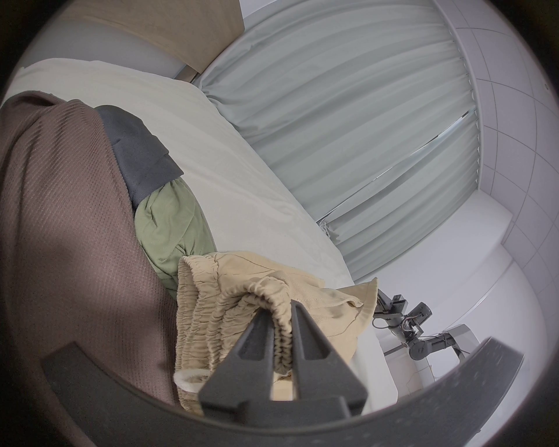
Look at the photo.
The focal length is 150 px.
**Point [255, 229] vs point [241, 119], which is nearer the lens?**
point [255, 229]

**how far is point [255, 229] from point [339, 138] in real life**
about 99.1 centimetres

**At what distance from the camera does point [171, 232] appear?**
about 12.4 centimetres

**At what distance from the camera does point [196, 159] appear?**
about 28.3 centimetres

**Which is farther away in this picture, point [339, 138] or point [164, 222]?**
point [339, 138]

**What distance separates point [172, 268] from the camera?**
about 11.6 centimetres

